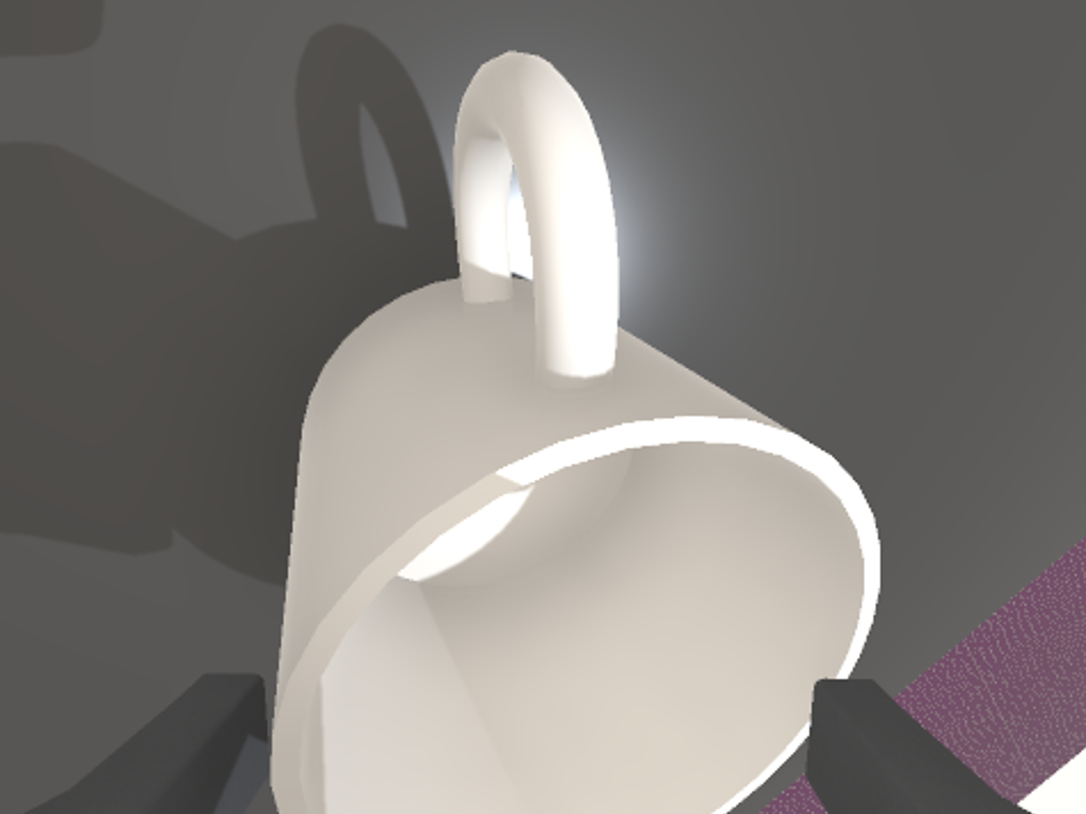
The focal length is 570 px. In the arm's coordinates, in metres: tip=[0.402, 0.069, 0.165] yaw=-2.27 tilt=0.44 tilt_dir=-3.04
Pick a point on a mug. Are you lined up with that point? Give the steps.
Mug: at (568, 593)
Spot straight below the gripper: (457, 500)
Error right in the image ≈ 0.027 m
Error up in the image ≈ -0.026 m
Image right, in the arm's axes = (cos(yaw), sin(yaw)) = (cos(-2.27), sin(-2.27)) = (-0.644, -0.765)
Image up, in the arm's axes = (-sin(yaw), cos(yaw)) = (0.765, -0.644)
Move = error right × image right + error up × image up = 0.027 × (-0.644, -0.765) + (-0.026) × (0.765, -0.644) = (-0.037, -0.004) m
Target = tip + move = (0.402, 0.069) + (-0.037, -0.004) = (0.365, 0.065) m
Length of the move = √((-0.037)² + (-0.004)²) = 0.037 m
Lined up (within 0.02 m)? 0.037 ≥ 0.02, so no
